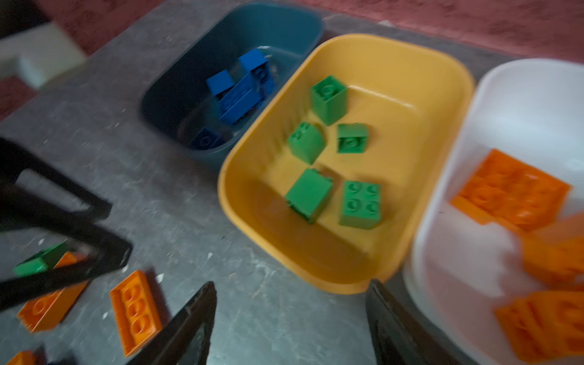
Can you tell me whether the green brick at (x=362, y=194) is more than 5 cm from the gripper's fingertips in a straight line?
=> Yep
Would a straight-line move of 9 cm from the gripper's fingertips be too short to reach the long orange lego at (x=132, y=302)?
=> Yep
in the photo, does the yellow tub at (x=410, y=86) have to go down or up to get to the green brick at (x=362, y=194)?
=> down
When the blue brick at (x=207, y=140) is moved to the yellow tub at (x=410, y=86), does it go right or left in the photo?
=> right
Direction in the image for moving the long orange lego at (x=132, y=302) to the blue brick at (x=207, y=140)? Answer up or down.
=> up
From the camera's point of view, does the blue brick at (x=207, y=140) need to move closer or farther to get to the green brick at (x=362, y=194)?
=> closer
